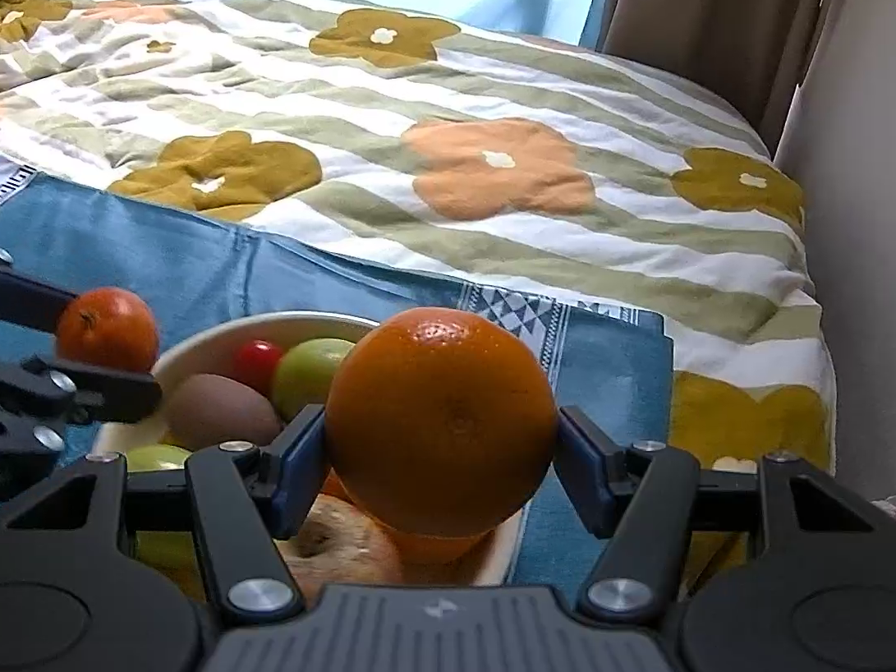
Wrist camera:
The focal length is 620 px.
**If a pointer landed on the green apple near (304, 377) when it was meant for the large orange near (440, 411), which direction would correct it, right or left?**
right

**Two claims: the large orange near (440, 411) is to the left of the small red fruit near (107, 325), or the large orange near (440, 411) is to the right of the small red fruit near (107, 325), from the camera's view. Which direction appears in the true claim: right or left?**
right

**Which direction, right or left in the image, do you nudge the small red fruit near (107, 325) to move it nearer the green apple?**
right

